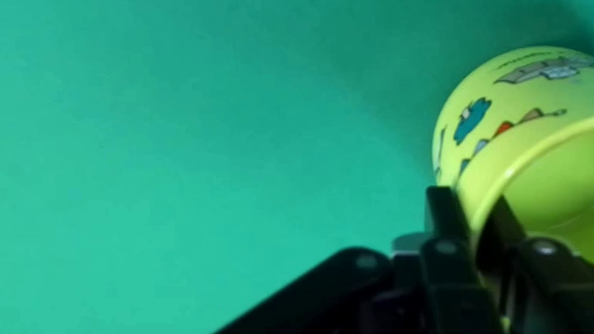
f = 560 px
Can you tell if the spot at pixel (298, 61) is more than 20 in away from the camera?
No.
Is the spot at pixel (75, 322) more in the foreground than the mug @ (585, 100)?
No.
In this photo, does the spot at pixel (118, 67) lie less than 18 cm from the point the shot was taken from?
No.
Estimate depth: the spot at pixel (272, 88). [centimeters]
23.7 cm, roughly.
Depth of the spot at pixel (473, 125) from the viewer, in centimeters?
17.2 cm.
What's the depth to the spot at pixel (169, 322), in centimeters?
29.4 cm from the camera.
